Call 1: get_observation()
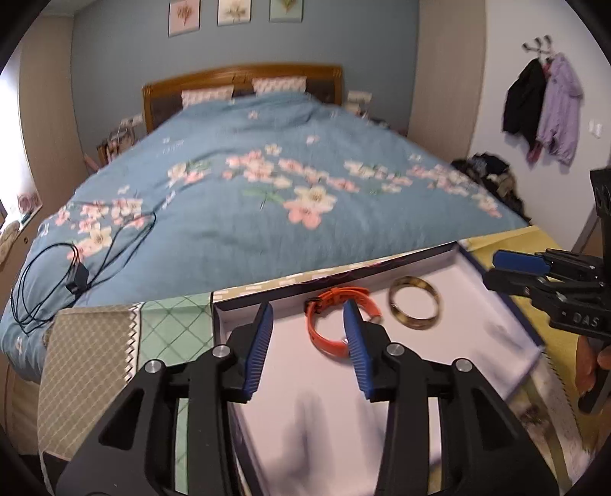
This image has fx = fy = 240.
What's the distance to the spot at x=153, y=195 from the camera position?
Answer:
Its depth is about 58.6 cm.
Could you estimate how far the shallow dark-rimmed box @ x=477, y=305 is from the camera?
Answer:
Somewhere near 21.9 cm.
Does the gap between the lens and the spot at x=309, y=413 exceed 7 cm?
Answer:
Yes.
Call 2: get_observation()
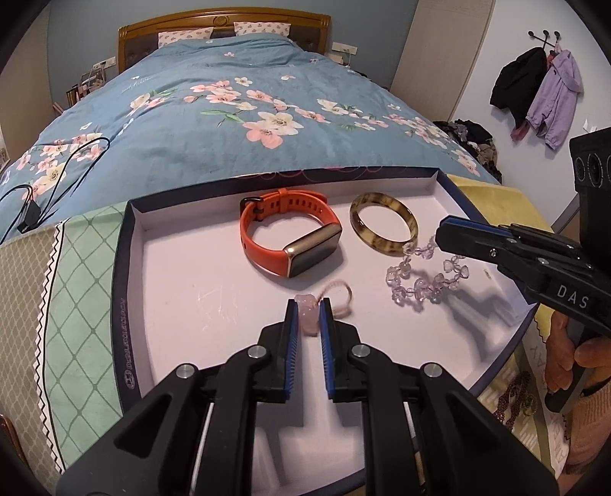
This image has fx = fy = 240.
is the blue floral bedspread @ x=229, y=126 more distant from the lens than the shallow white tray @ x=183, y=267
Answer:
Yes.
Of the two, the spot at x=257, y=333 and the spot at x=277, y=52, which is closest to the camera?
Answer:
The spot at x=257, y=333 sits closer.
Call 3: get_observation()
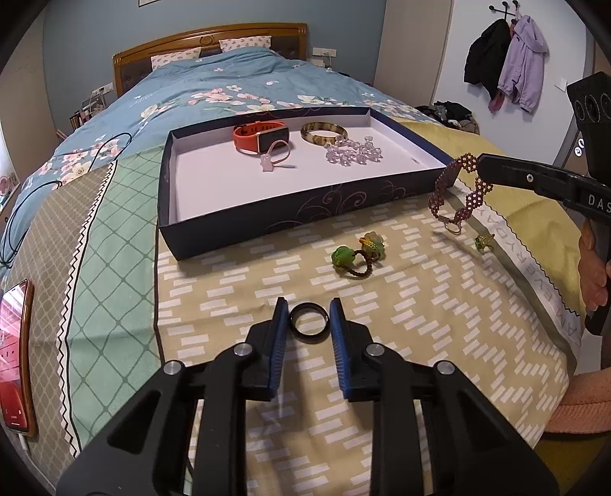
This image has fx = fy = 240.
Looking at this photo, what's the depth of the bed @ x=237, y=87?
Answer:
73.7 cm.
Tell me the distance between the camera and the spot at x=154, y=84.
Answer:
About 101.3 cm from the camera.
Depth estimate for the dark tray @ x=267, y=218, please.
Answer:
Maybe 15.5 cm.
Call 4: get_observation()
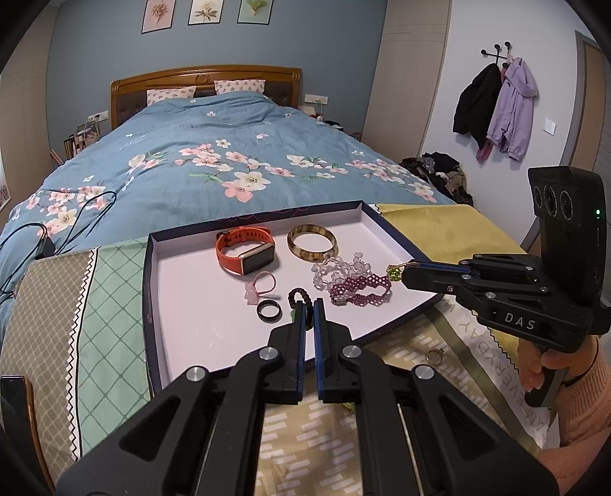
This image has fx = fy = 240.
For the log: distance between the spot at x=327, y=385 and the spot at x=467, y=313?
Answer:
About 25.8 cm apart.
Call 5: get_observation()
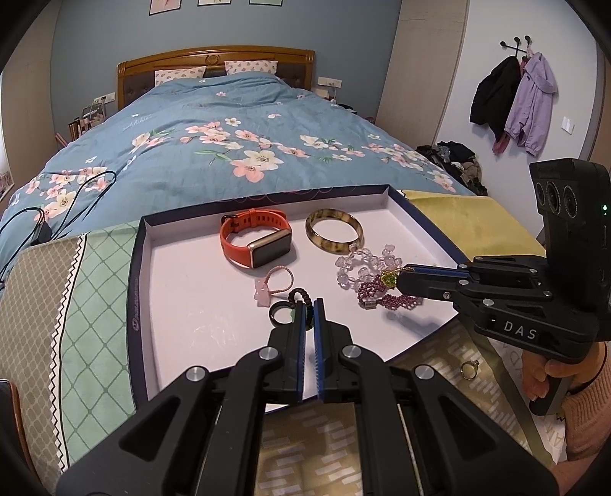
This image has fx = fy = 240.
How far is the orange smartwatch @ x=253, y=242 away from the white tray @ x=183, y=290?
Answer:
It's about 7.2 cm.
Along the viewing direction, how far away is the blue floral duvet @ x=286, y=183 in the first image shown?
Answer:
53.1 cm or so.
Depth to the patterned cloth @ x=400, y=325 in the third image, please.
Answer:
Somewhere near 12.8 cm.
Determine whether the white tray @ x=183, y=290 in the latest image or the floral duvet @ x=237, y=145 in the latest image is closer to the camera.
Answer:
The white tray is in front.
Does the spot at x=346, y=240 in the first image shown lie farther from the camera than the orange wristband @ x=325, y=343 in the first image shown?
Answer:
Yes.
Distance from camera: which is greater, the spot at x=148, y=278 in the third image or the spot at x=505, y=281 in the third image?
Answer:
The spot at x=505, y=281 in the third image is further away.
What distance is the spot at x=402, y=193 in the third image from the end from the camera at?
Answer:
Estimated at 20.2 cm.
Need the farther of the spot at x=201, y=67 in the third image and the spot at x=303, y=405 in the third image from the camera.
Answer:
It's the spot at x=201, y=67 in the third image.
